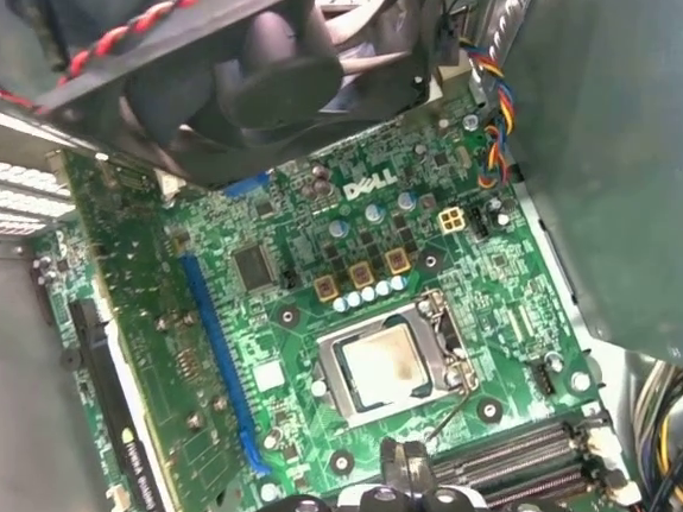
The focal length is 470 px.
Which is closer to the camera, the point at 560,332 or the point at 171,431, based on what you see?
the point at 171,431

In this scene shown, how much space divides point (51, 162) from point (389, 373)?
0.546ft

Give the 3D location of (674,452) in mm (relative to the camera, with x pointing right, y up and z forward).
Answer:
(150, -89, 206)

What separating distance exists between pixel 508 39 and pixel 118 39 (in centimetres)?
14.8

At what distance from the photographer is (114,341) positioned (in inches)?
6.66

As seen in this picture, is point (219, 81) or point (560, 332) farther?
point (560, 332)

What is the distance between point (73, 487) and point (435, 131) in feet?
0.803

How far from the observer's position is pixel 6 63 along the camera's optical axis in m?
0.106

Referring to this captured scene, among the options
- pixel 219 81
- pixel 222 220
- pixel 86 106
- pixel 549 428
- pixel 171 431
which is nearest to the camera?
pixel 86 106

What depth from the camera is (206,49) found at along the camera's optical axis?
0.360ft

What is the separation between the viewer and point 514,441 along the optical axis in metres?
0.215

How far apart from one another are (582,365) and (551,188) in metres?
0.084

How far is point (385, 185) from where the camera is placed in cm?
23.0

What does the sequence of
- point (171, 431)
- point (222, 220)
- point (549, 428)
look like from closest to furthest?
point (171, 431) < point (549, 428) < point (222, 220)

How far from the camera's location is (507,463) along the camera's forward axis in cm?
21.5

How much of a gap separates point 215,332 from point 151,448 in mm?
73

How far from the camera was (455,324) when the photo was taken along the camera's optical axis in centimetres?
22.2

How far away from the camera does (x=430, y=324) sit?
0.222 m

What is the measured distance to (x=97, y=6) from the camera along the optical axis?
9.8cm

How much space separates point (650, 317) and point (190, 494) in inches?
6.89

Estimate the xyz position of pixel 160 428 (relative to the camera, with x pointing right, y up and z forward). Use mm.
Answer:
(-65, -62, 170)

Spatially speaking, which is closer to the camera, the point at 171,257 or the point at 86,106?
the point at 86,106

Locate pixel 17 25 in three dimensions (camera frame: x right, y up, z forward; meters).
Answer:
(-0.068, 0.048, 0.099)
